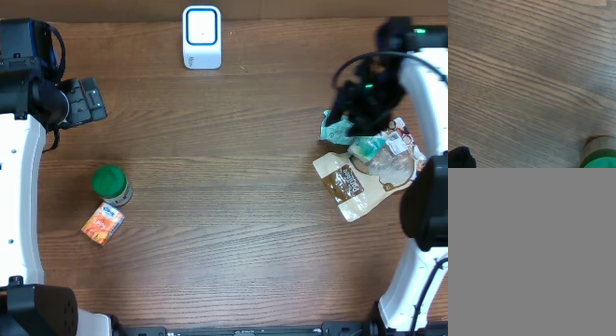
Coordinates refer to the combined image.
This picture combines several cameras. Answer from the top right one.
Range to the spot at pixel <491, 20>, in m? Looks like 0.352 metres.
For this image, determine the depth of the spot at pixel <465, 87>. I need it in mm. The camera is 365 millimetres from the spot at pixel <465, 87>.
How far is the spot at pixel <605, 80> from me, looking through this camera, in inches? 12.4 inches or so.
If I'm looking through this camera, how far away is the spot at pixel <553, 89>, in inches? About 13.1 inches.
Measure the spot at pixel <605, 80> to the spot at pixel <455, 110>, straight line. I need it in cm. It's about 20.7 centimetres.
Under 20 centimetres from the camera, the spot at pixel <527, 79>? no
